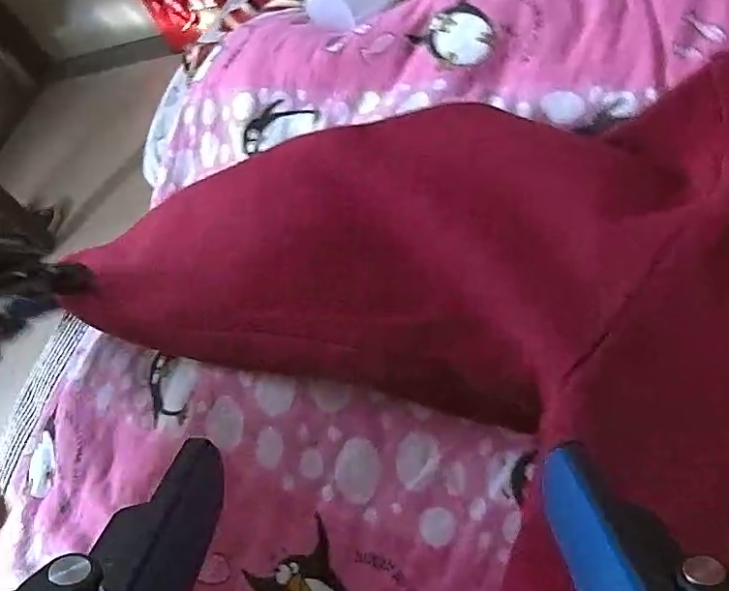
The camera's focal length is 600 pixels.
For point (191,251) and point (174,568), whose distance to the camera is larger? Point (191,251).
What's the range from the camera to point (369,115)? 29.1 centimetres.
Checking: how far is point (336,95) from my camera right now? 30.6 centimetres.
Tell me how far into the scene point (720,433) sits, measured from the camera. 16.7 centimetres.
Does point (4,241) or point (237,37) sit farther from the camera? Point (237,37).
